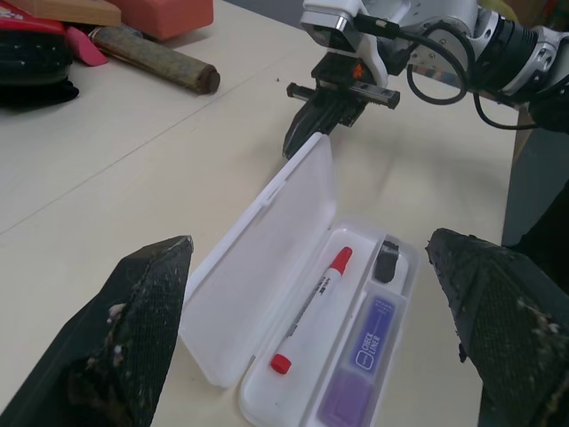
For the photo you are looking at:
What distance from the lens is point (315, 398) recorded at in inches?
9.24

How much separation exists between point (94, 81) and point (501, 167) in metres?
0.56

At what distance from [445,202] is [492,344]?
35.8 centimetres

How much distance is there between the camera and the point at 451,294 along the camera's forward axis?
0.09 m

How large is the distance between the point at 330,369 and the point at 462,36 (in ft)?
0.97

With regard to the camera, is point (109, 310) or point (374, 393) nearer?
point (109, 310)

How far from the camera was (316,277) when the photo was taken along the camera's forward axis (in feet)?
0.99

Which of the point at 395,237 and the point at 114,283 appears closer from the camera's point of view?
the point at 114,283

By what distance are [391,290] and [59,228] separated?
0.979ft

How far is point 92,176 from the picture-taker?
0.35m

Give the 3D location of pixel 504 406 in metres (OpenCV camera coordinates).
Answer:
(0.043, 0.038, 0.069)

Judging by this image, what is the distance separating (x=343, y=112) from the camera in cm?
33.9

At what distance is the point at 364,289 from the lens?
29.4 centimetres

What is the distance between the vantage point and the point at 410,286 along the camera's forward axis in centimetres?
31.1

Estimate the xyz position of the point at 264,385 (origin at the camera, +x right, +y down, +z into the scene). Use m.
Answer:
(-0.014, 0.115, 0.237)

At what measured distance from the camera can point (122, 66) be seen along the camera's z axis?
0.50 meters

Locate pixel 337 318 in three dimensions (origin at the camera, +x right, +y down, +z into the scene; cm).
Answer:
(4.1, 8.0, 27.8)

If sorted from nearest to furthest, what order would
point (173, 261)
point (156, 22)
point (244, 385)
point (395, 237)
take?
point (173, 261), point (244, 385), point (395, 237), point (156, 22)

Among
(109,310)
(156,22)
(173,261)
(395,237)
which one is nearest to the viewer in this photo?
(109,310)

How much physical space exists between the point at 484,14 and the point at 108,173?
387mm

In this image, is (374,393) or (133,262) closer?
(133,262)

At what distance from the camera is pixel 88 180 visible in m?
0.35

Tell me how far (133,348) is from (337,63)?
1.030 feet
